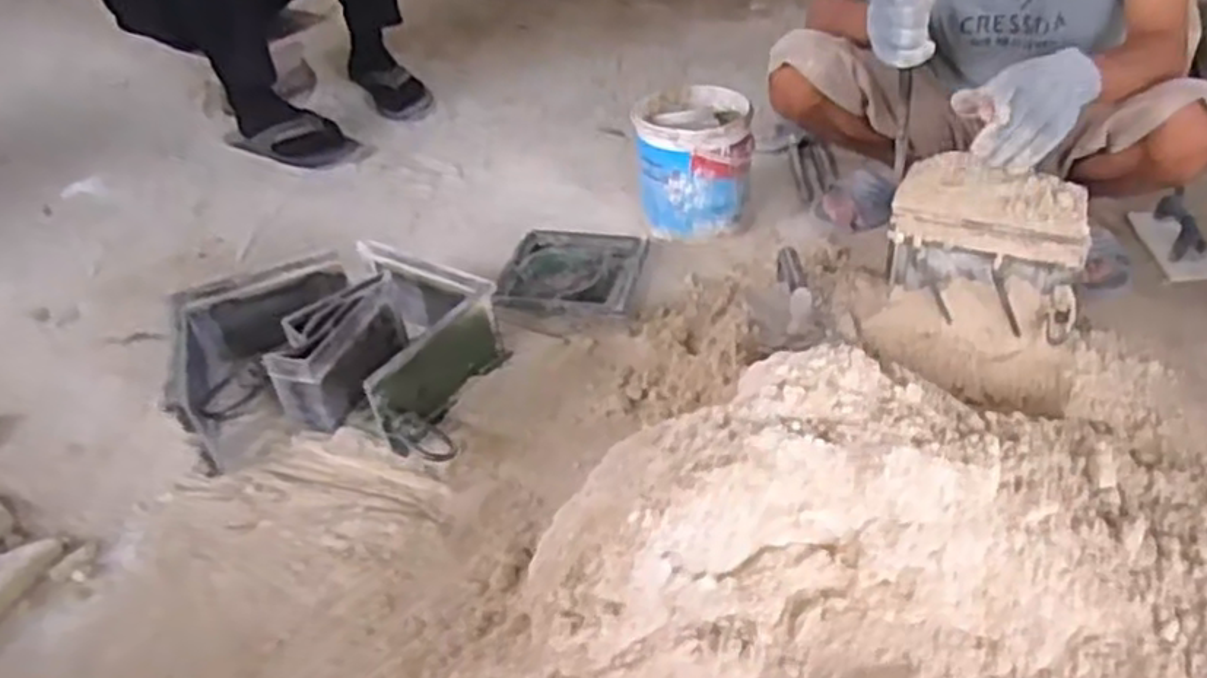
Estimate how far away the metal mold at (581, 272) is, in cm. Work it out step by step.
Opposite edges: (503, 268), (639, 278)
True size ≈ 19.3 cm
Size in pixels = √((639 − 503)² + (278 − 268)²) = 136 px
Focal length ≈ 940 px
Depth = focal length × true size ÷ size in pixels = 940 × 19.3 ÷ 136 = 133.4 cm
